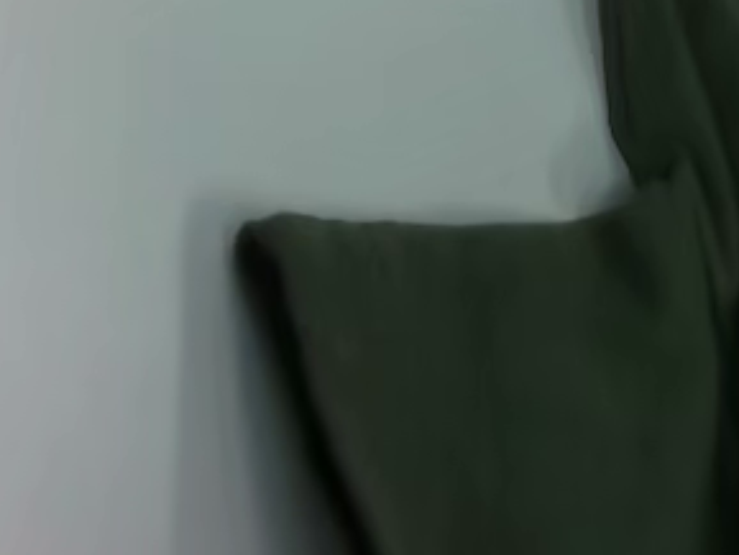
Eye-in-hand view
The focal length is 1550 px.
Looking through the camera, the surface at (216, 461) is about 0.196 metres away.
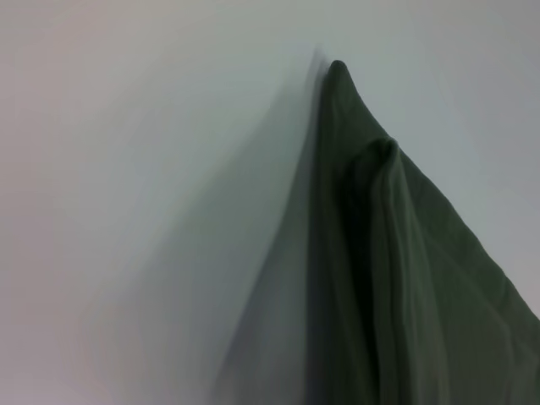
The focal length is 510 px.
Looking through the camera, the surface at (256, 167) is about 0.235 metres away.
